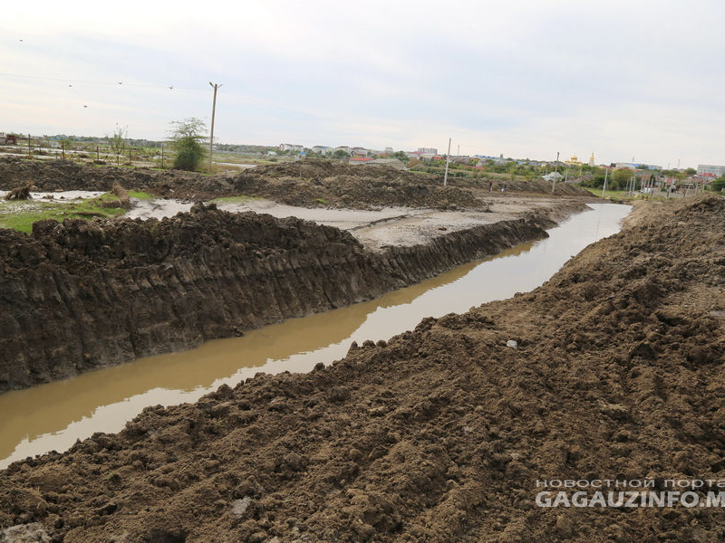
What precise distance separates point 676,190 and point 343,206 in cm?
5816

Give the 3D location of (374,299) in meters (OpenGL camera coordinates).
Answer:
(0.37, -0.83, -14.57)

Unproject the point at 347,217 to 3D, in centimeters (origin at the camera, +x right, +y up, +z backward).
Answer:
(-75, 267, -2393)

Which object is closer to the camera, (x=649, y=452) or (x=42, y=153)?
(x=649, y=452)

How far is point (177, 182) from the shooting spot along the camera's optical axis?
28209mm

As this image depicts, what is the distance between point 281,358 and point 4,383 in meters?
4.77

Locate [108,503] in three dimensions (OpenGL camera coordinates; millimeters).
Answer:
(-2402, -2196, -4518)

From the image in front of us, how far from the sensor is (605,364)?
25.5 ft

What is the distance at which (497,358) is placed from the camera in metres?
7.63

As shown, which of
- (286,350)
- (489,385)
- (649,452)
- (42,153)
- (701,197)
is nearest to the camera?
(649,452)

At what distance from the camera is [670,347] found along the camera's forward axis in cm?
812

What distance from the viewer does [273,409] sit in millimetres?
6258

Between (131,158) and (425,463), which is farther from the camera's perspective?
(131,158)

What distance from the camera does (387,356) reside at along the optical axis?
7981 mm

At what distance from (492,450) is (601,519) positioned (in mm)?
1209

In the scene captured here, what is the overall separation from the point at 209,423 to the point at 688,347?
24.6ft

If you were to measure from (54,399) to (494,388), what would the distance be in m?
7.00

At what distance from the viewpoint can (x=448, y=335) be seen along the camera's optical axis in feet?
27.3

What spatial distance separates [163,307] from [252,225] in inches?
143

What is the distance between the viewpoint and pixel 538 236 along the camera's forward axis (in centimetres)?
2907

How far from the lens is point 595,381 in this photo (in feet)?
23.4

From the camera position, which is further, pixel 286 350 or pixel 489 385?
pixel 286 350

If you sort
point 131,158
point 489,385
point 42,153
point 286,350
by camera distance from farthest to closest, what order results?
point 131,158 > point 42,153 > point 286,350 > point 489,385
